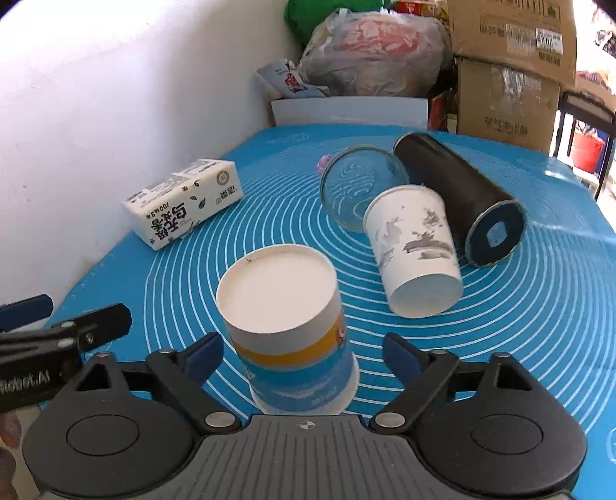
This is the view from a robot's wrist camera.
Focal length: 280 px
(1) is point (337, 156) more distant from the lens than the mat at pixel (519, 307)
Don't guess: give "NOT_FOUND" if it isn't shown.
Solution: yes
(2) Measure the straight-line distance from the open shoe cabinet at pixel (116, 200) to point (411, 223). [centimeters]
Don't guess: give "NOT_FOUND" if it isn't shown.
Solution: NOT_FOUND
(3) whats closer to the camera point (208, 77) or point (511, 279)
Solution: That would be point (511, 279).
